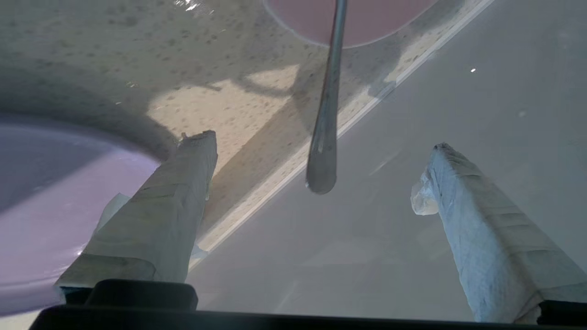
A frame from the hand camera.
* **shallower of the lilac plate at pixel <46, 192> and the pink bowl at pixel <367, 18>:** the pink bowl
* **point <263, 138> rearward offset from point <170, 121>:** 36 mm
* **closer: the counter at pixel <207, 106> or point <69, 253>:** the counter at pixel <207, 106>
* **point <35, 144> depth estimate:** 164 mm
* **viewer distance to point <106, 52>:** 150 mm
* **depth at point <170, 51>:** 161 mm
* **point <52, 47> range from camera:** 141 mm
